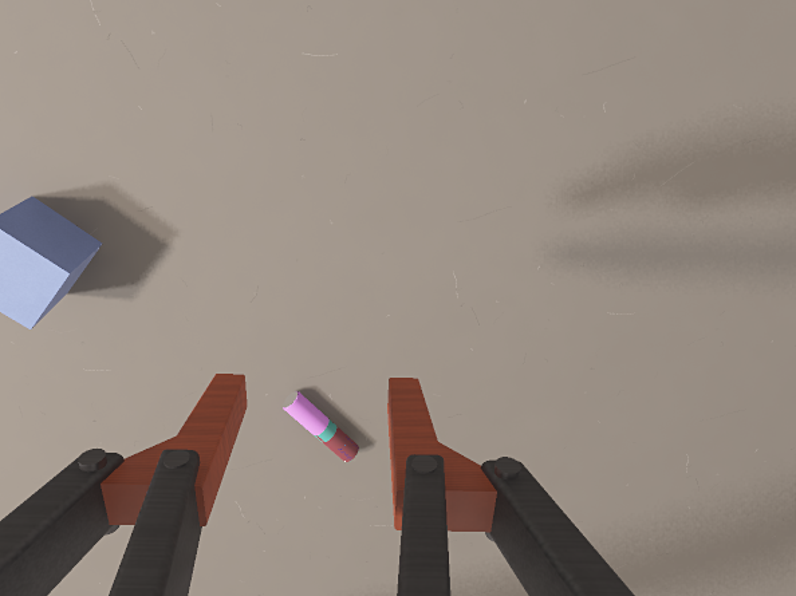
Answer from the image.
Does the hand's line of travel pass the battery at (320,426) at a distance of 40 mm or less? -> no
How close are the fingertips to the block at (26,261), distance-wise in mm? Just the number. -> 130
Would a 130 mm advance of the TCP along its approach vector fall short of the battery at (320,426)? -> no
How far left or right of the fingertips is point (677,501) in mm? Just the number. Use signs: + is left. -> -184
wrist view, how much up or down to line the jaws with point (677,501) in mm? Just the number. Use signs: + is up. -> -150
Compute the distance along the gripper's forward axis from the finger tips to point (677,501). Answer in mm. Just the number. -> 121
